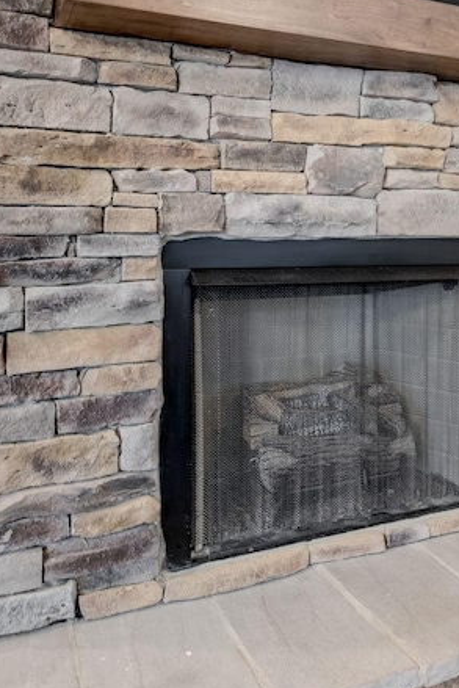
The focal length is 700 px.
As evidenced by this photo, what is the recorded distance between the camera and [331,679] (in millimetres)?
1190

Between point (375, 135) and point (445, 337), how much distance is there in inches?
21.7

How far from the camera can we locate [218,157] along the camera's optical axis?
4.44 ft

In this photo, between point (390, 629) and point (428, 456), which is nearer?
point (390, 629)

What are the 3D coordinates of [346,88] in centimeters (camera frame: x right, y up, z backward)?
(25, 55, -144)

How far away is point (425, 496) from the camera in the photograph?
1717 mm

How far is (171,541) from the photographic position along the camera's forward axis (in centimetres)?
143

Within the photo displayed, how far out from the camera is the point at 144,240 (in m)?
1.33

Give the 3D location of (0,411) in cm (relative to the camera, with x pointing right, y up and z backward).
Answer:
(-39, -11, -127)

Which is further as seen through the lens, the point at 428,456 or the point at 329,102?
the point at 428,456

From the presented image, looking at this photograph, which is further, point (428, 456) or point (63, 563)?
point (428, 456)

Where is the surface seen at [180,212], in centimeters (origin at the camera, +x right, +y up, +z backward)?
(-9, 26, -134)

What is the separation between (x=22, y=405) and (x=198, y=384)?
1.13ft

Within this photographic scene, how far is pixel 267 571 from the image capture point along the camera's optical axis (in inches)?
58.9

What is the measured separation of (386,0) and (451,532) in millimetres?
1206

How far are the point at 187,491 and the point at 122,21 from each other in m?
0.89

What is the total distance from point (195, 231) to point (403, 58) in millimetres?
560

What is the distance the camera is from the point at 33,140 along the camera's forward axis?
4.01ft

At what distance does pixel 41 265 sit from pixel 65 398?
24 cm

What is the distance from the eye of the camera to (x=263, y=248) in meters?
1.43

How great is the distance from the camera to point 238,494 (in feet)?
5.01
